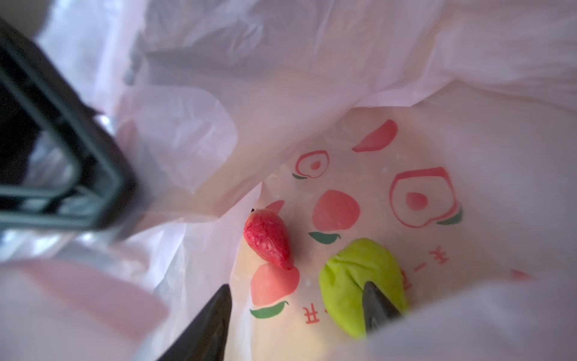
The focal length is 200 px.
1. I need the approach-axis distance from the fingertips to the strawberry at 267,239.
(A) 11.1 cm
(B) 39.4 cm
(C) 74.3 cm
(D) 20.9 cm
(A)
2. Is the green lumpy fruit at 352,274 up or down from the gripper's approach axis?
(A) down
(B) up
(A)
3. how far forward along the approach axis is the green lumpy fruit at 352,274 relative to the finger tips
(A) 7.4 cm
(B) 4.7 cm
(B)
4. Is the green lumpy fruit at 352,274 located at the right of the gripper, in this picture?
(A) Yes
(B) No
(A)
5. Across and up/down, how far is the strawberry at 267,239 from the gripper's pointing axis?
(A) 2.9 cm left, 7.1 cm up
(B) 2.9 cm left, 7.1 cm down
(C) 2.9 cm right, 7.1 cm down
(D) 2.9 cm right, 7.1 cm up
(B)
